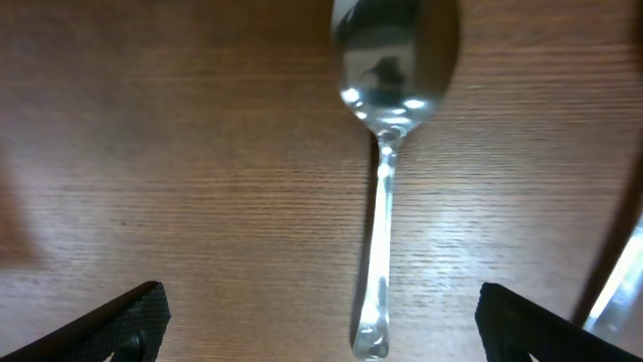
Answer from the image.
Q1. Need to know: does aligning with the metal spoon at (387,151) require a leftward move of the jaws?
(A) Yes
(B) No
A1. B

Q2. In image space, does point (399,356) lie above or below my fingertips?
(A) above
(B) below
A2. B

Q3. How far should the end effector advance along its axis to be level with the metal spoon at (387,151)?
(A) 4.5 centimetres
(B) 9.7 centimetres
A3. A

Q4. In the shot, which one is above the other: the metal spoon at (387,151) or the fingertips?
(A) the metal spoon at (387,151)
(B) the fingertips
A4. A

